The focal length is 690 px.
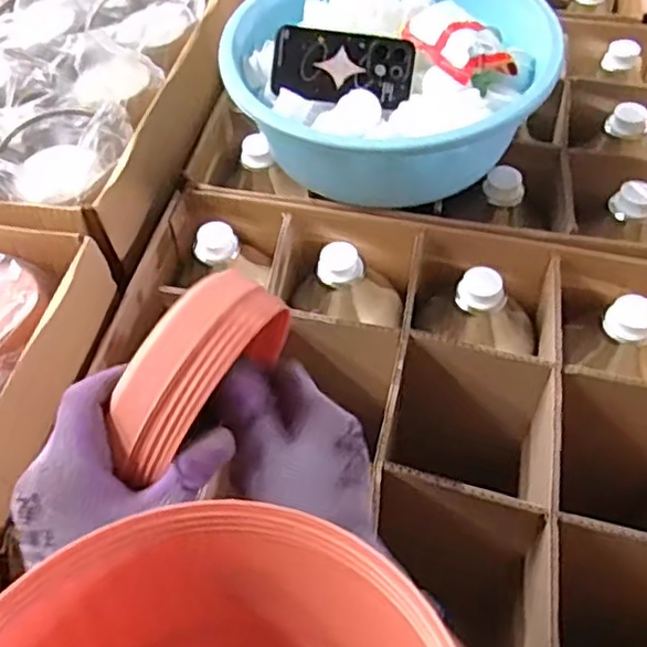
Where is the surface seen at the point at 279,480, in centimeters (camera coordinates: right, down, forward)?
(-2.3, 8.1, 36.1)

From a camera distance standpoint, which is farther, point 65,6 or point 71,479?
point 65,6

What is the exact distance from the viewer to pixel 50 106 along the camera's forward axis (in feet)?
2.737

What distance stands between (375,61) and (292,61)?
9.0 cm

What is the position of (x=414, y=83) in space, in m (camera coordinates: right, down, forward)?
(0.098, -0.259, 0.744)

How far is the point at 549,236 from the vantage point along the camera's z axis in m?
0.756

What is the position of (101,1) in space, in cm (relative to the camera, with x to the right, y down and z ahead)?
(-31.0, -44.9, 94.6)

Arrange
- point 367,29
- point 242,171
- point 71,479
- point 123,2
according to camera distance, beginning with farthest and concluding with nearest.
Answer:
point 123,2, point 242,171, point 367,29, point 71,479

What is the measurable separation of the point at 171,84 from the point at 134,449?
1.972 ft

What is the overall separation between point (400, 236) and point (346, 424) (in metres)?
0.424

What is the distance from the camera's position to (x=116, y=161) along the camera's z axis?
764 millimetres

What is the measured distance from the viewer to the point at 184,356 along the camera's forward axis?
35.2 centimetres

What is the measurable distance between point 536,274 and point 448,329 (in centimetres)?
11.8

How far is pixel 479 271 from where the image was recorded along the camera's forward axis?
27.67 inches

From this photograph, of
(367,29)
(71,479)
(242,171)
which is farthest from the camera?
(242,171)

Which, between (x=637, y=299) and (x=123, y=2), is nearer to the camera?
(x=637, y=299)

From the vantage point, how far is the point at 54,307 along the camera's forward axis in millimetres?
628

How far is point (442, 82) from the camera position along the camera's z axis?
0.712 m

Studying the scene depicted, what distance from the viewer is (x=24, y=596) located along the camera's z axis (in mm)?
228

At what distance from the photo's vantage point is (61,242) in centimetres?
68.4

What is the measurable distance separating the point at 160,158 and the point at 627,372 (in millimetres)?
560

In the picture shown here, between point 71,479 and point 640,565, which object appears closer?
point 71,479

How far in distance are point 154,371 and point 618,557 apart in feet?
1.543
